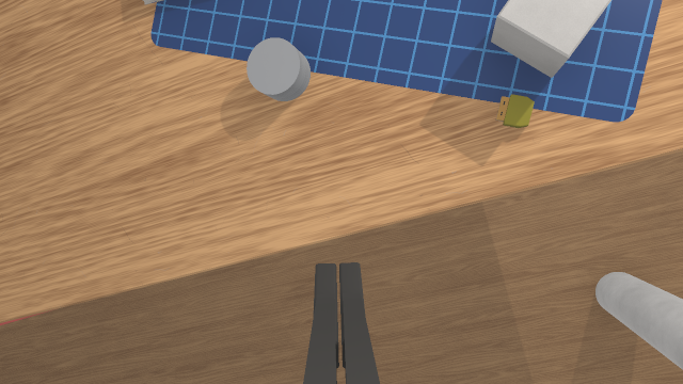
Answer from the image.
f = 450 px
more distant of the cube at (545, 30) / the plug at (515, 111) ... plug
sensor-to-cylinder at (279, 69) distance (meters) ... 0.383
the cube at (545, 30) → the spot at (270, 258) length (meters) ... 0.933
the spot at (660, 229) distance to camera (meters) ... 0.927
camera depth of the spot at (270, 258) (meters) ... 1.137
